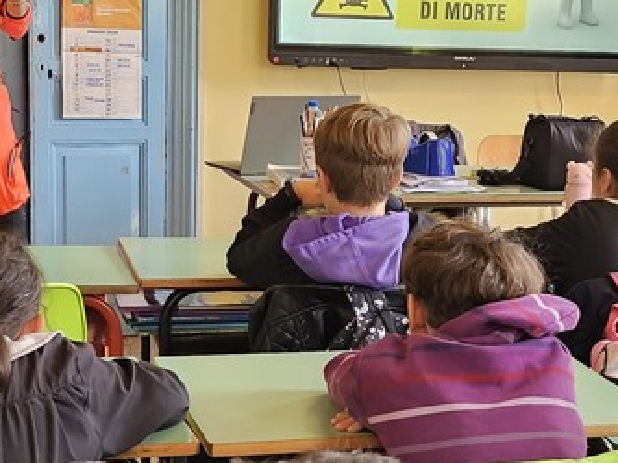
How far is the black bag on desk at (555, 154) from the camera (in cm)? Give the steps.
Endpoints: (518, 182), (603, 121)
Actual size ≈ 36.4 cm
Size in pixels = sqrt((603 - 518)^2 + (182 - 121)^2) = 105 px
Focal length ≈ 980 px
Distance from the camera = focal length * actual size / size in pixels = 980 * 36.4 / 105 = 339.7 cm
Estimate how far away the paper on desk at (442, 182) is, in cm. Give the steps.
Endpoints: (400, 187), (484, 188)
Actual size ≈ 28.4 cm
Size in pixels = sqrt((484 - 400)^2 + (188 - 187)^2) = 84 px
Distance from the camera = focal length * actual size / size in pixels = 980 * 28.4 / 84 = 331.3 cm
